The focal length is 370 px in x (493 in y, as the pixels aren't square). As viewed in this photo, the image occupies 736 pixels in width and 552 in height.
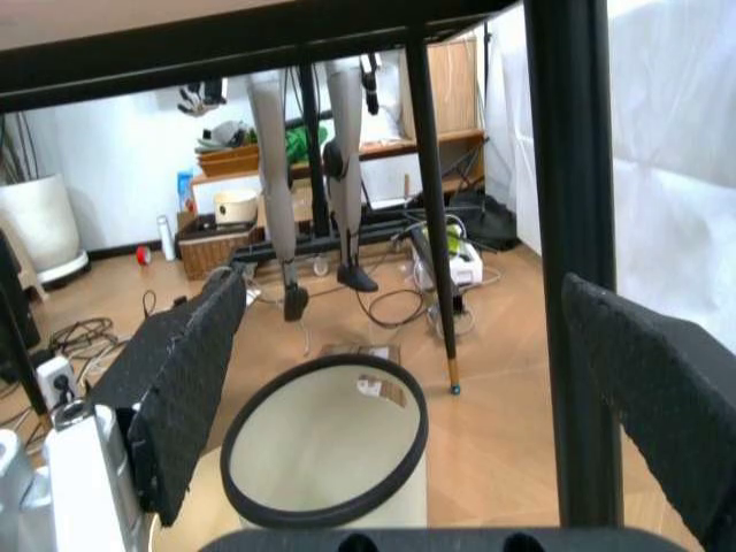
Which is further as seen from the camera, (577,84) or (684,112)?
(684,112)

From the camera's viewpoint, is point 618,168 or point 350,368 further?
point 618,168

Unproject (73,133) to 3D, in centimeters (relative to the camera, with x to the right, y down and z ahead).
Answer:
(-189.8, -69.6, 236.3)

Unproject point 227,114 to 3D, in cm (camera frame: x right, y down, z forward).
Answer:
(-89.8, -79.0, 237.9)

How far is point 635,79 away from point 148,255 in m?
2.632

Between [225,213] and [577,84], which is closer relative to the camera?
[577,84]

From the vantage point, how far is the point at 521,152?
1.645m

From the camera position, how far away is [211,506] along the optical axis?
0.664 meters

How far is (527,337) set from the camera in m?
1.257

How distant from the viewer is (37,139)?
2354mm

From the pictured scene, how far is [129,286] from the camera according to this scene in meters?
2.142

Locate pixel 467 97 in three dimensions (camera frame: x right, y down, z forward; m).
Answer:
(0.582, -0.775, 2.115)

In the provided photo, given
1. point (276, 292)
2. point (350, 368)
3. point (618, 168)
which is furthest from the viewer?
point (276, 292)

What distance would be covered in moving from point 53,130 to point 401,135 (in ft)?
7.378

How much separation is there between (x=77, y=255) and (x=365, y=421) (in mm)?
2648

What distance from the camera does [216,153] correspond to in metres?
2.166

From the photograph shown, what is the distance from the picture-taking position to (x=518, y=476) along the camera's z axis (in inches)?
33.43

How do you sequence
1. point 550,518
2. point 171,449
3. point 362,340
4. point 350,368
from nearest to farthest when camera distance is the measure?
point 171,449
point 350,368
point 550,518
point 362,340

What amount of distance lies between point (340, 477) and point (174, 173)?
242.6 centimetres

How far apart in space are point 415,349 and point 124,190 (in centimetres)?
225.0

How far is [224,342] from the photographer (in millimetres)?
106

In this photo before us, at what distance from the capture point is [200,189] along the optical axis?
7.264 ft

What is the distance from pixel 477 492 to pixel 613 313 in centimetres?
83.6
